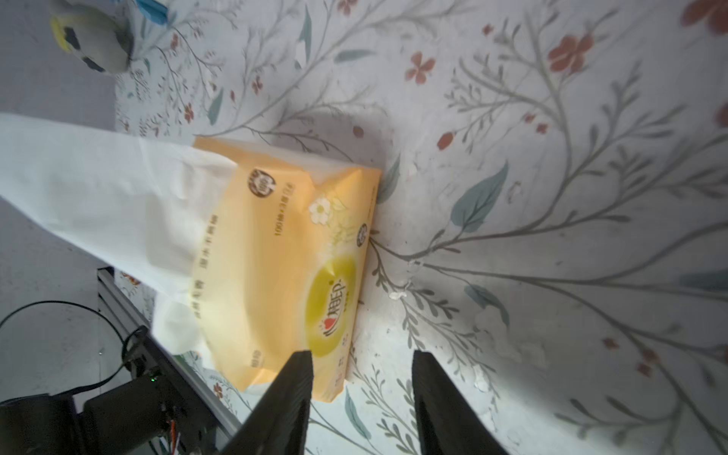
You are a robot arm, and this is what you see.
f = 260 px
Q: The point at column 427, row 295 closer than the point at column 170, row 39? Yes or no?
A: Yes
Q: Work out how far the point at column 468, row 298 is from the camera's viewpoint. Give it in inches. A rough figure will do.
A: About 5 inches
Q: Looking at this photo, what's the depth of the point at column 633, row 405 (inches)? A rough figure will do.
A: About 3 inches
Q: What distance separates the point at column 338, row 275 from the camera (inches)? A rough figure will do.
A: About 5 inches
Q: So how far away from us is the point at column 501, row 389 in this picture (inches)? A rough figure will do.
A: About 4 inches
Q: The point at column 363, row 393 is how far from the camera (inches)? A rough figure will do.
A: About 6 inches
